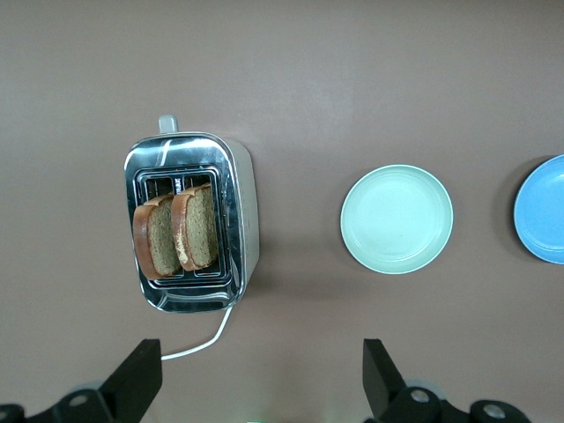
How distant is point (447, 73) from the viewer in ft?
1.889

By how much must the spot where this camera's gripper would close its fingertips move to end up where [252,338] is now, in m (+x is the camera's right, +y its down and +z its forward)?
(-0.054, 0.183, 0.514)

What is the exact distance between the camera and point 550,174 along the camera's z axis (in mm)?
587

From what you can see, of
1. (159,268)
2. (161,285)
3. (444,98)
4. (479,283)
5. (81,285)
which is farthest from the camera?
(81,285)

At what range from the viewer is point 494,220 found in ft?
2.015

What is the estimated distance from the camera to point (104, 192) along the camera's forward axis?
0.641 meters

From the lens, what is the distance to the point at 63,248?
66.4cm

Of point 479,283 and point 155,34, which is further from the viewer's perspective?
point 479,283

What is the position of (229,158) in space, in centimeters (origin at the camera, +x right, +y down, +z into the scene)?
(-7.2, -7.4, 44.3)

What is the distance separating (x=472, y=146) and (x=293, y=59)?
1.138 ft

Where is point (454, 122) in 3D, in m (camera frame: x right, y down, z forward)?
(0.294, -0.162, 0.589)

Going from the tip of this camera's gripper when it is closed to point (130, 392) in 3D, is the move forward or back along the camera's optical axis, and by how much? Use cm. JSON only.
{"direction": "back", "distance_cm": 4.3}

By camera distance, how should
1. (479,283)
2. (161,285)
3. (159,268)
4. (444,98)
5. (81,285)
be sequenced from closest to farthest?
(159,268), (161,285), (444,98), (479,283), (81,285)

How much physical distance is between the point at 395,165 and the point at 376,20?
24.3 cm

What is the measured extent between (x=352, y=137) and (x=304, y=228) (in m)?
0.185

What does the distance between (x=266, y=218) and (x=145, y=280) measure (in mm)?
244

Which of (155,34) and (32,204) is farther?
(32,204)

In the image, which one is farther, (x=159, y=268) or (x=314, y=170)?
(x=314, y=170)

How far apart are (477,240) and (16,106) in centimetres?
87.9

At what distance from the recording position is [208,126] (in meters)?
0.611

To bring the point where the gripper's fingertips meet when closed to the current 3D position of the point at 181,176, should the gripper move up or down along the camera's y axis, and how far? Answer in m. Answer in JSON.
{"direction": "up", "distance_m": 0.113}

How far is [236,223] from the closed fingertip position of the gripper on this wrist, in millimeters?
302

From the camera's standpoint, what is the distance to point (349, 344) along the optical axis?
67.0cm

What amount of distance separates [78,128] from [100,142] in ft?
0.150

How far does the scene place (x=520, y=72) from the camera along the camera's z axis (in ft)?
1.869

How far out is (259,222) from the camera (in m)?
0.636

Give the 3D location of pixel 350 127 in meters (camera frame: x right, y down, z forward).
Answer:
(0.115, -0.155, 0.599)
